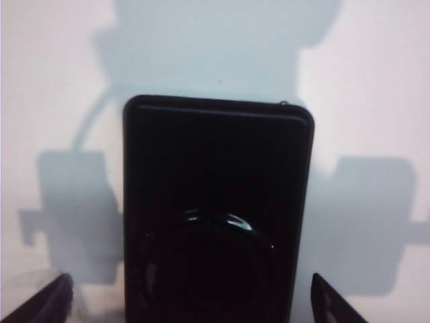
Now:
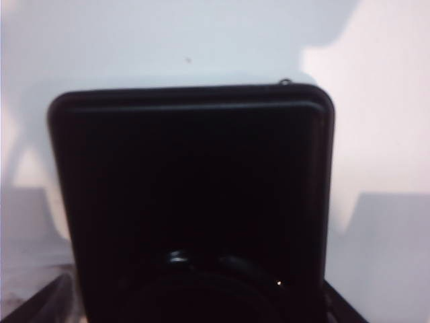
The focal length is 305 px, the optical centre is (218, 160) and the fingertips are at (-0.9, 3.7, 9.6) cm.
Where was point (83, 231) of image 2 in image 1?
[135, 189]
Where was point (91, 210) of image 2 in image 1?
[143, 175]
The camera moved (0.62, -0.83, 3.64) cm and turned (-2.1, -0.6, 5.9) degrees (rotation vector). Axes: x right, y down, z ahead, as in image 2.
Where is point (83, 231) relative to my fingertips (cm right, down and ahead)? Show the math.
Same point in image 1: (135, 189)
Lens distortion: small
Corrected for the turn = (135, 189) rotated by (2.1, 0.6, -5.9) degrees = (142, 186)
Shift in x = 142 - 83 = 59 px
Pixels from centre = 142 - 218 = -76 px
Depth = (focal length · move right - pixels from centre · move ahead) / shift = (305 · 0.62 - (-76) · 3.64) / 59 = (189.1 - (-276.64)) / 59 = 465.74 / 59 = 7.9 cm
Right of the camera = (x - centre x) · depth / focal length = (83 - 218) · 7.9 / 305 = -3.5 cm
Down from the camera = (y - centre y) · depth / focal length = (231 - 160) · 7.9 / 305 = 1.8 cm
From the fingertips = (right, down, depth) - fingertips = (-3.5, 1.8, 7.9) - (-0.9, 3.7, 9.6) = (-2.6, -1.9, -1.7) cm
Between the fingers? no
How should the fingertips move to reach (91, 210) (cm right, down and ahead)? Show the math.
Same point in image 1: (143, 175)
Lens distortion: small
Corrected for the turn = (143, 175) rotated by (2.1, 0.6, -5.9) degrees = (148, 171)
Shift in x = 148 - 91 = 57 px
Pixels from centre = 148 - 218 = -70 px
Depth = (focal length · move right - pixels from centre · move ahead) / shift = (305 · 0.62 - (-70) · 3.64) / 57 = (189.1 - (-254.8)) / 57 = 443.9 / 57 = 7.8 cm
Right of the camera = (x - centre x) · depth / focal length = (91 - 218) · 7.8 / 305 = -3.2 cm
Down from the camera = (y - centre y) · depth / focal length = (210 - 160) · 7.8 / 305 = 1.3 cm
From the fingertips = (right, down, depth) - fingertips = (-3.2, 1.3, 7.8) - (-0.9, 3.7, 9.6) = (-2.3, -2.4, -1.8) cm
Between the fingers? no
